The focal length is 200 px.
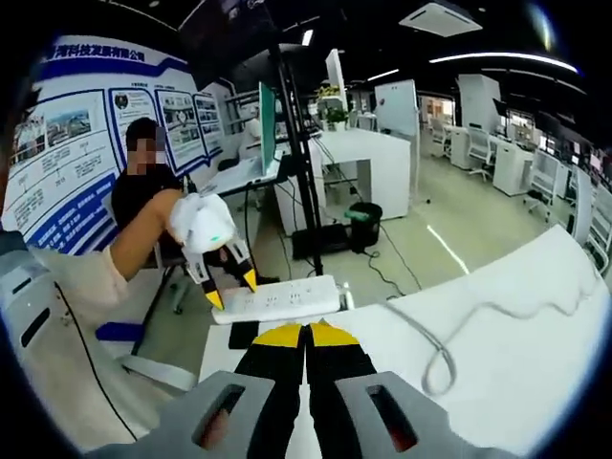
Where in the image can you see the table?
[517,335]

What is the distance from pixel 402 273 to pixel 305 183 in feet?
3.219

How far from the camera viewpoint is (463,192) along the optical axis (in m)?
2.053

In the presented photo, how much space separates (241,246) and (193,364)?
1.136 m

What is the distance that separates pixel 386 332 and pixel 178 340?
140.1 centimetres

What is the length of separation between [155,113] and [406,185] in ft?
8.801

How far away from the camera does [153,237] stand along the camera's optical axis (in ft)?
0.923

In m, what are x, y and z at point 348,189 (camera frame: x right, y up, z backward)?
(0.541, 0.534, -2.464)

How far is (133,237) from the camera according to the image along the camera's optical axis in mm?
252

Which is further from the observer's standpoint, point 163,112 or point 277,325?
point 163,112

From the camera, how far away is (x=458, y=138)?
8.313ft

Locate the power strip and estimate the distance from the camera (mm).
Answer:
[279,300], 323 mm

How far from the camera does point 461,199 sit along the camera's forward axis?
1.924 meters

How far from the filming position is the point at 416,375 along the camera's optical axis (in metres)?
0.182

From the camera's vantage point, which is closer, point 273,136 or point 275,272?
point 273,136

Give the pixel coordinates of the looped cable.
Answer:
(439, 347)

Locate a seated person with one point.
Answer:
[143,191]

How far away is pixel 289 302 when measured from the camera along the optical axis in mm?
316

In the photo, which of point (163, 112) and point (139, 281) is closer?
point (139, 281)

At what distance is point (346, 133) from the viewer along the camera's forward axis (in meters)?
2.137

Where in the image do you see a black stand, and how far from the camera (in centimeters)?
[301,163], 64.4 centimeters

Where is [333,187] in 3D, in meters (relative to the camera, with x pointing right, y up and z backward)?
(0.364, 0.583, -2.592)

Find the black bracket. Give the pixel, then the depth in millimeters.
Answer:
(242, 335), 283 millimeters
